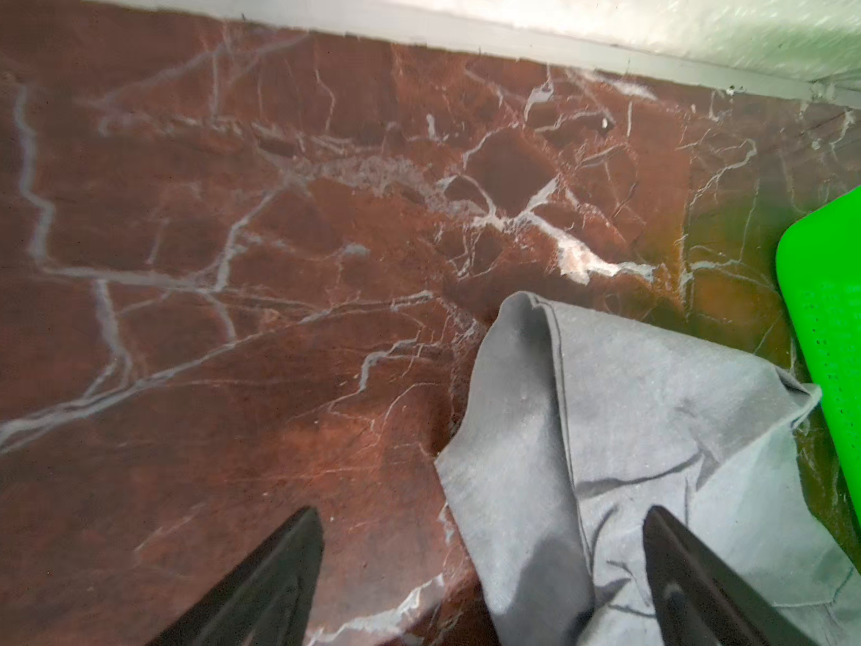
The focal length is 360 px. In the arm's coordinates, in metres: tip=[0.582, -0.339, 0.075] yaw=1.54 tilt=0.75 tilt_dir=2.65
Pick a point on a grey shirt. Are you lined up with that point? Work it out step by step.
Grey shirt: pixel (639, 419)
Where the gripper would land if it went straight down: (426, 485)
Offset right in the picture ≈ 0.080 m
Offset up in the picture ≈ 0.022 m
Picture right, in the arm's axes = (cos(yaw), sin(yaw)) = (cos(1.54), sin(1.54)) = (0.031, 1.000)
Picture up, in the arm's axes = (-sin(yaw), cos(yaw)) = (-1.000, 0.031)
Move = offset right × picture right + offset up × picture up = 0.080 × (0.031, 1.000) + 0.022 × (-1.000, 0.031) = (-0.020, 0.081) m
New position = tip + move = (0.582, -0.339) + (-0.020, 0.081) = (0.562, -0.258) m
Distance to move = √((-0.020)² + 0.081²) = 0.083 m
Lined up (within 0.02 m)? 0.083 ≥ 0.02, so no
